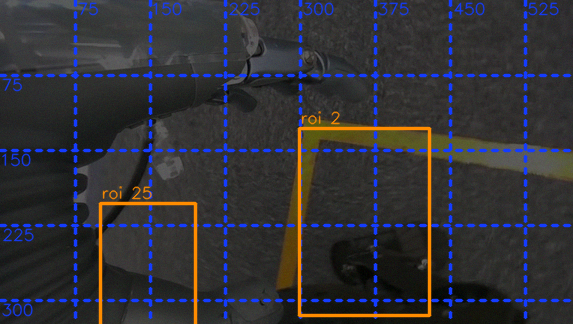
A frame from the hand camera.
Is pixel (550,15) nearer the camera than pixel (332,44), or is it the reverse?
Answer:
pixel (550,15)
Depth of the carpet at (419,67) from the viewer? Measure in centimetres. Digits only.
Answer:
31.3
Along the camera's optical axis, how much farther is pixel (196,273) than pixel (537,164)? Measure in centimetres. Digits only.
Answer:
21.5
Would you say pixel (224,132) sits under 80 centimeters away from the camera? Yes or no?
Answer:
Yes
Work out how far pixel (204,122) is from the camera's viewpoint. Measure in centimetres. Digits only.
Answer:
47.2
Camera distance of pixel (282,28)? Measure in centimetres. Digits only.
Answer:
39.9
